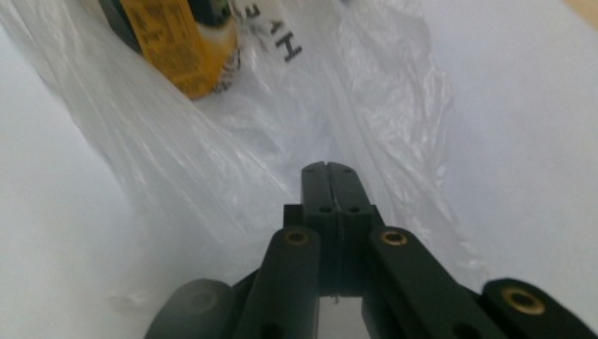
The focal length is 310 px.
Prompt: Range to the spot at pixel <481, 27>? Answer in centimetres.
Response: 21.0

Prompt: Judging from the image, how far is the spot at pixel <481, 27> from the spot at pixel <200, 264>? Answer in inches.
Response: 9.2

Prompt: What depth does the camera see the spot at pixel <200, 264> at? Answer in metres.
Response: 0.143

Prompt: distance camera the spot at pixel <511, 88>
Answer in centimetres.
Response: 19.5

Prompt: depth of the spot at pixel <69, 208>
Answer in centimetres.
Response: 15.3

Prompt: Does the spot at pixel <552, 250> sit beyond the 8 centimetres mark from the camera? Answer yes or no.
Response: yes

